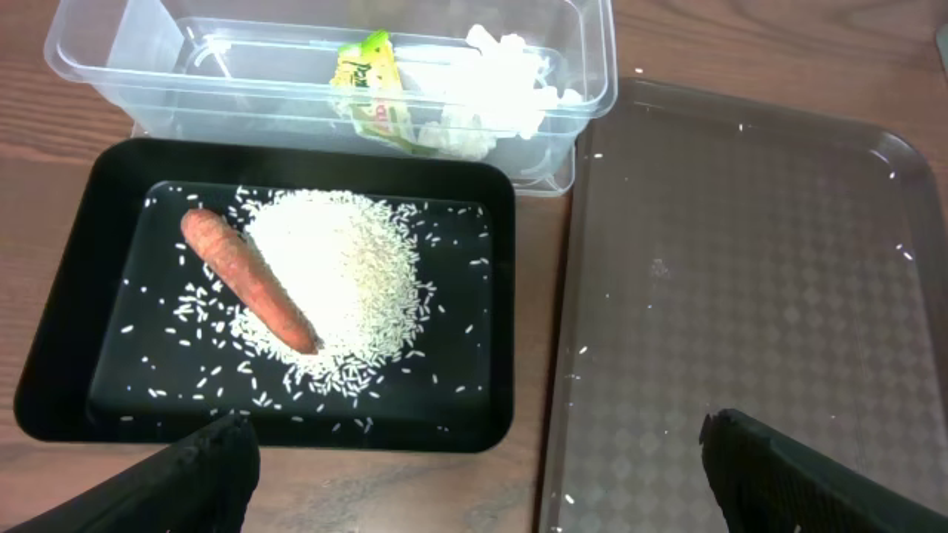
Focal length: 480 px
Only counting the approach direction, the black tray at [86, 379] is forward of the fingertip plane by 162 millimetres.
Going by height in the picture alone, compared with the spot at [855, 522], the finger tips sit higher.
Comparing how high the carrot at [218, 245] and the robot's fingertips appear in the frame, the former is higher.
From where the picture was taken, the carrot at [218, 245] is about 309 millimetres away.
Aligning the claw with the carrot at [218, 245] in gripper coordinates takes 167 millimetres left and 51 millimetres down.
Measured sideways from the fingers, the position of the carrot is 167 millimetres left.
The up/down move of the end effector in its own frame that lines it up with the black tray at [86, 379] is 119 millimetres down.
